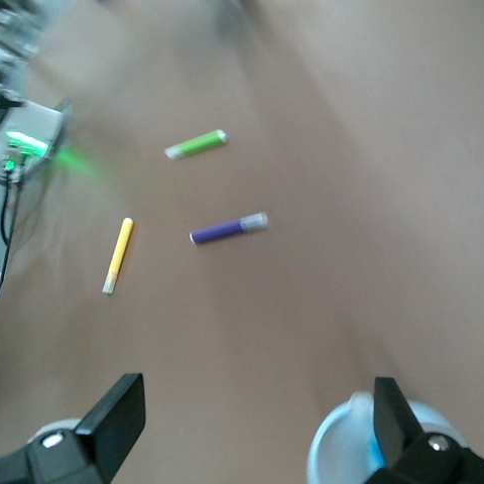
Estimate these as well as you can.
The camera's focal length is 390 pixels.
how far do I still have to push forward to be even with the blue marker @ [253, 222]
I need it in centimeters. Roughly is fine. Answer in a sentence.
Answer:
Along the gripper's pointing direction, the blue marker @ [253, 222] lies ahead of the fingertips by 36 cm.
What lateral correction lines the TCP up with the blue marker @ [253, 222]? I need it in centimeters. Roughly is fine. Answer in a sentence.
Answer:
Lining my fingers up with the blue marker @ [253, 222] takes a sideways move of 3 cm to the left.
